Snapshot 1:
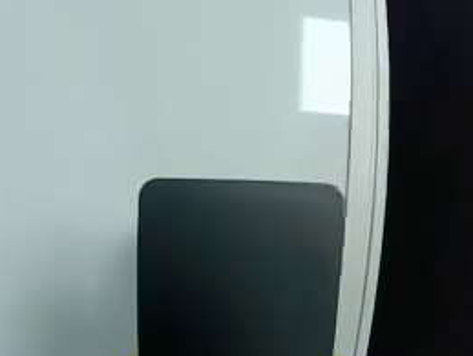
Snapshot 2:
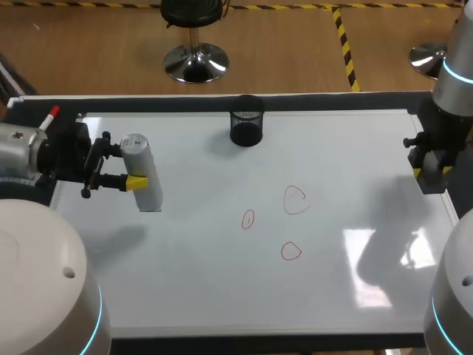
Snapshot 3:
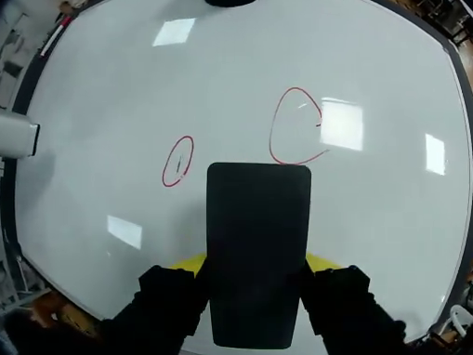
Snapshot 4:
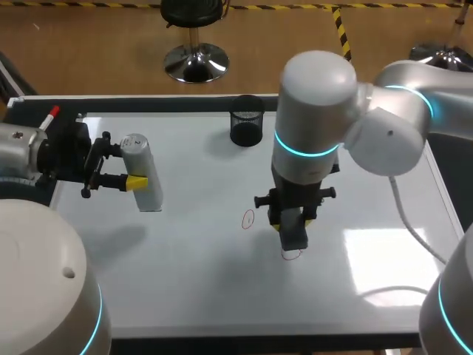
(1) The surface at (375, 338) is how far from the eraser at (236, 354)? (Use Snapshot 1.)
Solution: 10.2cm
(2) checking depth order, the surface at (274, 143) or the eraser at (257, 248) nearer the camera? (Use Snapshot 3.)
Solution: The eraser at (257, 248)
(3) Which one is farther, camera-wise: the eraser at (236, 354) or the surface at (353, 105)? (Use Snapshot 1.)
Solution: The surface at (353, 105)
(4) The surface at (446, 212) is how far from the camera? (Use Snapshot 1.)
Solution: 16.2cm
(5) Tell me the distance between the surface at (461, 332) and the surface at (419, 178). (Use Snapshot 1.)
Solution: 8.5cm
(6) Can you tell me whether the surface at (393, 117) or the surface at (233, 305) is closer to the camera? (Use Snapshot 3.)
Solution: The surface at (233, 305)
